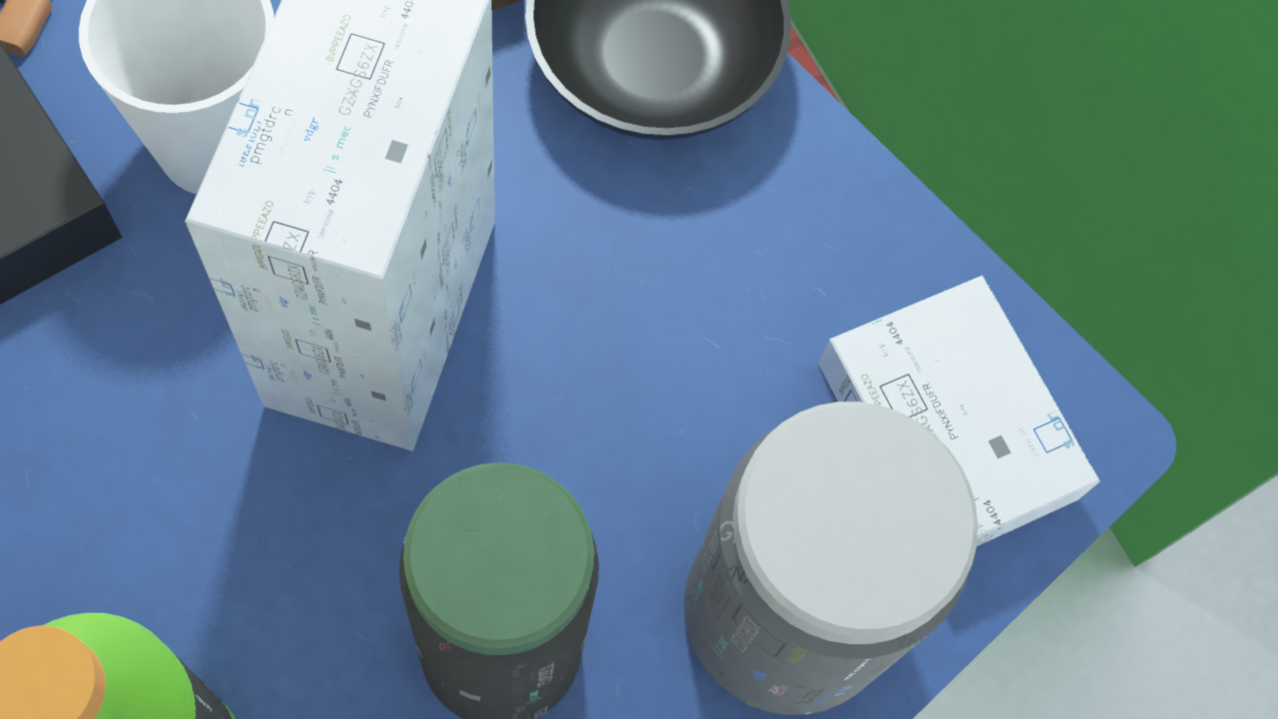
(1) Tell me how far it is between the jar at pixel [829, 556] and the cup at pixel [175, 71]. Report lengths in centimeters. Digits only.
Solution: 34.6
(2) Tell me how far it is between the box at pixel [353, 206] and the bowl at pixel [660, 60]. Report lengths in centimeters. Digits only.
Solution: 25.0
(3) Tell me how far it is between the spot at pixel [155, 40] and the spot at pixel [1029, 643]. Report lengths in centimeters. Digits only.
Solution: 89.9
(4) Tell me how far it is between the spot at pixel [319, 234] and the spot at pixel [894, 548]. Report lengths in centimeters. Digits only.
Solution: 19.6
(5) Tell me how far it is between the spot at pixel [936, 351] and the spot at pixel [5, 684]. Report lengths in centimeters. Digits only.
Solution: 36.3
(6) At what distance from the camera does the jar at pixel [829, 556] appear (centimeters)? Digits only.
Solution: 49.2
(7) If I'm looking through this camera, how far away is the box at pixel [353, 206] (centimeters)? Digits only.
Solution: 48.9
